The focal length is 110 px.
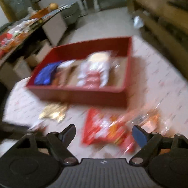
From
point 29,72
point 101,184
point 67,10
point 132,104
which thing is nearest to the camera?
point 101,184

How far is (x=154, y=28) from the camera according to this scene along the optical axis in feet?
1.295

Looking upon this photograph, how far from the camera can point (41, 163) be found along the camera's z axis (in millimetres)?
48

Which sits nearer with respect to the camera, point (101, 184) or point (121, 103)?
point (101, 184)

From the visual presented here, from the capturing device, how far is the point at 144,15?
0.477 m

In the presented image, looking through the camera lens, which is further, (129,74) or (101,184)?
(129,74)

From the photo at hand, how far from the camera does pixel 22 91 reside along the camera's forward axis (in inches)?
15.98

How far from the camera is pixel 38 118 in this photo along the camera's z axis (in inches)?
11.71

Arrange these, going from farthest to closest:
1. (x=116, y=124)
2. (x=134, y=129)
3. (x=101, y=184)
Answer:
(x=116, y=124), (x=134, y=129), (x=101, y=184)

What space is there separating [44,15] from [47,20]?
73.6cm

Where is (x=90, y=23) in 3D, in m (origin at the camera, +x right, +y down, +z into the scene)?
(-0.075, -1.105, 1.552)

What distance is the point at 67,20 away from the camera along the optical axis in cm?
135.8

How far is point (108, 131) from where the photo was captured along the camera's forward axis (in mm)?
197

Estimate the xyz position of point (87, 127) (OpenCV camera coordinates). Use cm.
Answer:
(-1.3, 6.4, 21.2)

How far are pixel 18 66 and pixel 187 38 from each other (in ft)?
2.908

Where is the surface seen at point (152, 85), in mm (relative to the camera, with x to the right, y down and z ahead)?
(138, -21, 247)

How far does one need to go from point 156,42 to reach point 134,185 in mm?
766

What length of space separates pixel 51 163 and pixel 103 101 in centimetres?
19.0

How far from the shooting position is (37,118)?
297 millimetres

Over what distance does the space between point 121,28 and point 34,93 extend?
3.942ft

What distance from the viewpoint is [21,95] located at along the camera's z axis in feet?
1.289

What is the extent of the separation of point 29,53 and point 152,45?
3.119ft

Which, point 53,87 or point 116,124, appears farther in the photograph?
point 53,87
